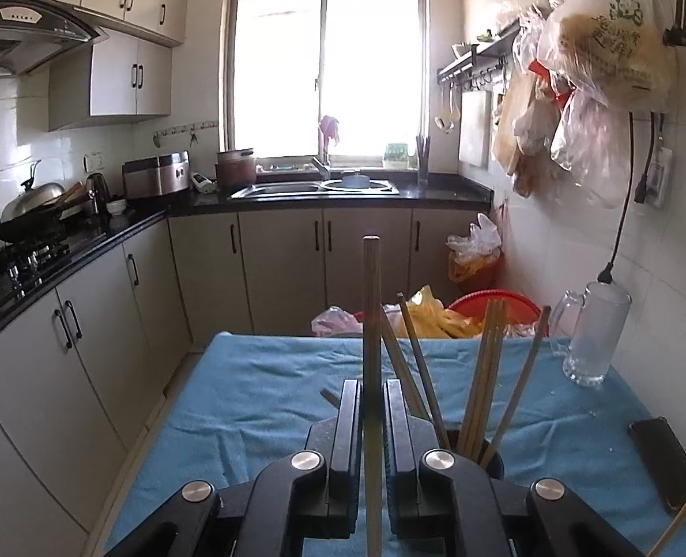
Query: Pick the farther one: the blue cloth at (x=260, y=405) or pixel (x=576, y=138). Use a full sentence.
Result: From the camera's viewpoint, the farther of the blue cloth at (x=260, y=405) and pixel (x=576, y=138) is pixel (x=576, y=138).
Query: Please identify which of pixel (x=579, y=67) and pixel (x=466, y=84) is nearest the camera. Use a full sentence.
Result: Pixel (x=579, y=67) and pixel (x=466, y=84) differ in depth, and the closer of them is pixel (x=579, y=67).
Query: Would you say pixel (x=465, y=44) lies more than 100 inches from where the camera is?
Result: No.
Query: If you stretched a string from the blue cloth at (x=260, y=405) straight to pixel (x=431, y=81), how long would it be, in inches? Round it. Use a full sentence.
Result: The segment joining the blue cloth at (x=260, y=405) and pixel (x=431, y=81) has a length of 72 inches.
